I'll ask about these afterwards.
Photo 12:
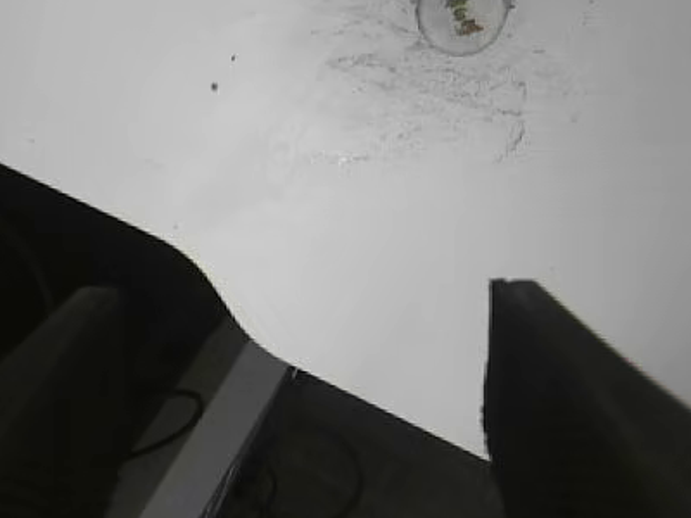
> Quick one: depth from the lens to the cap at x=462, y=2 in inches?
11.1 in
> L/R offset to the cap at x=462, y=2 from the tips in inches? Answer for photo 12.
2.2 in right
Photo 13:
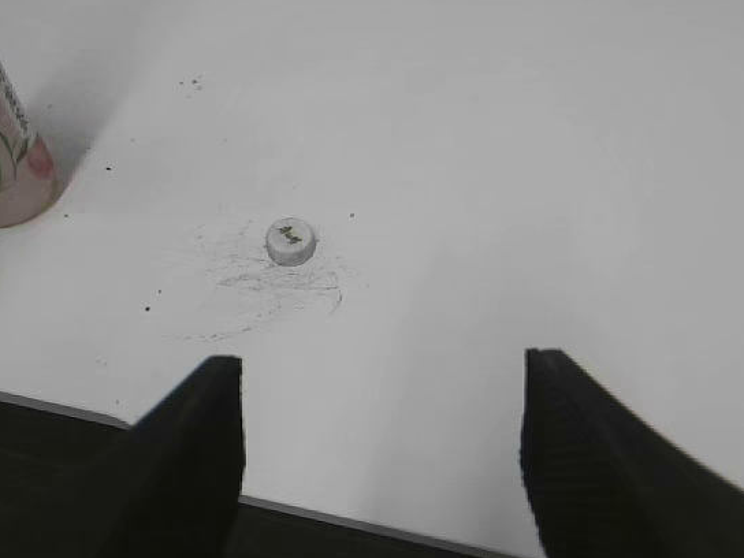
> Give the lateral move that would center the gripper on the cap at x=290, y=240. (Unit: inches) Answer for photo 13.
2.2 in left
